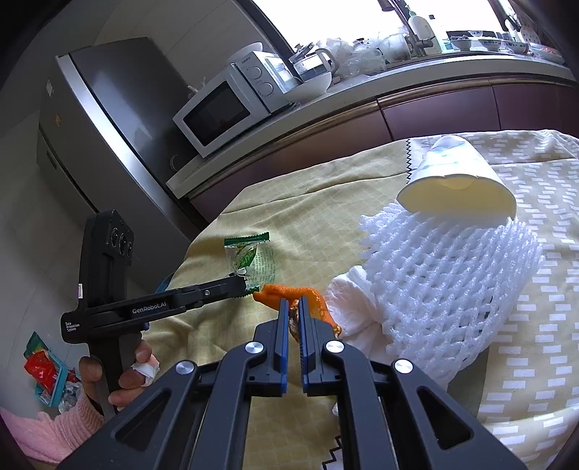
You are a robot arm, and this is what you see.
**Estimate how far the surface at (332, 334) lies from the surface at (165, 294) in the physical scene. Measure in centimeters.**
They're about 11.7 cm apart.

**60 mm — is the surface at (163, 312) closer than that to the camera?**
No

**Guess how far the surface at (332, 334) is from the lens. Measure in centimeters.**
The surface at (332, 334) sits about 8.8 cm away.

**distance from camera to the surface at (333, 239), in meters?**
0.214 m from the camera.

